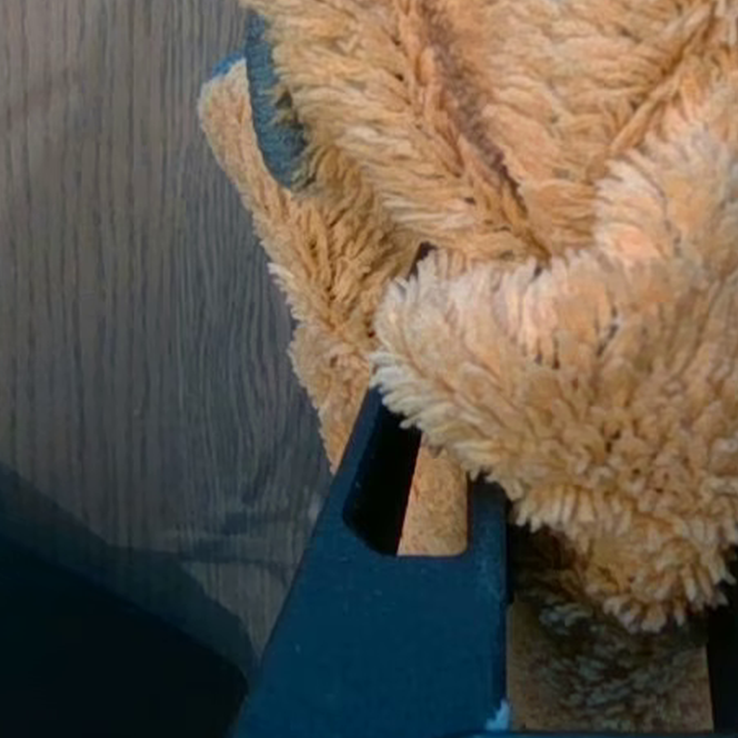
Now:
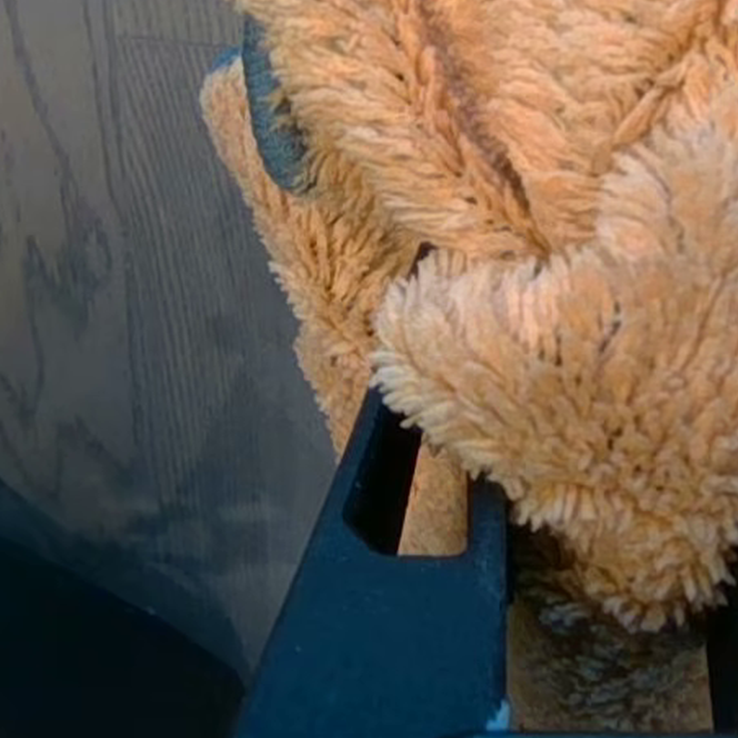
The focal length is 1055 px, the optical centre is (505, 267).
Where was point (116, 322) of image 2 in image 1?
out of view
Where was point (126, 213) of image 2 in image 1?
out of view
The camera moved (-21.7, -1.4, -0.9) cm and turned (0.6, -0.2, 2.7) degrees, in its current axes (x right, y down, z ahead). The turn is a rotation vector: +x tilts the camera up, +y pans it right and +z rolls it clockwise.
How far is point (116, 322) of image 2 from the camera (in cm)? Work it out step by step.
Same point in image 1: out of view, so can't triangulate
Depth ≈ 43.3 cm
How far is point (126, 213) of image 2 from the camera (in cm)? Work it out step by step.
Same point in image 1: out of view, so can't triangulate
Depth ≈ 41.7 cm
